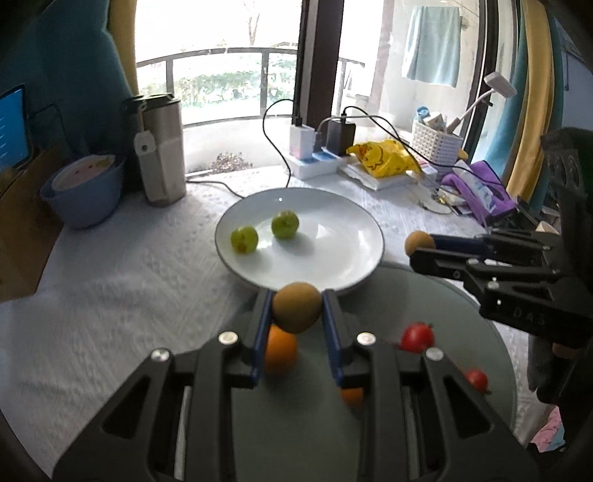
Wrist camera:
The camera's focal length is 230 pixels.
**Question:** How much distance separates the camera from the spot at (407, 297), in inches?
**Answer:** about 8.2 inches

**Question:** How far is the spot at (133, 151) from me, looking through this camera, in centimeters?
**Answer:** about 24.9 centimeters

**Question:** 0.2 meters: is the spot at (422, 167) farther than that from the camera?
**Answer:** yes

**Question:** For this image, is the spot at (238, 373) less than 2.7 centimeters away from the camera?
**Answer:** no

